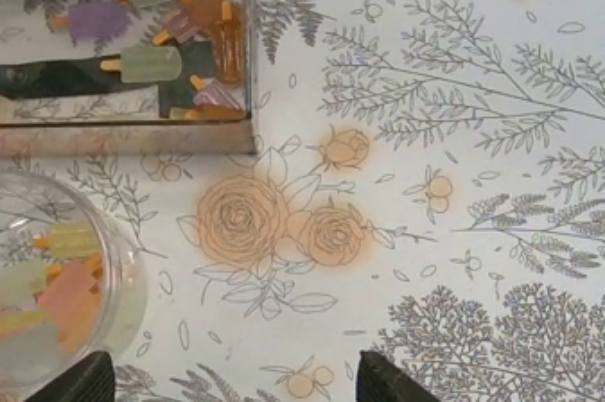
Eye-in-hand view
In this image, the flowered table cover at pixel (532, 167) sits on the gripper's right.
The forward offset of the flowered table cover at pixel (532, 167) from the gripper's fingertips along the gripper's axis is 6 inches.
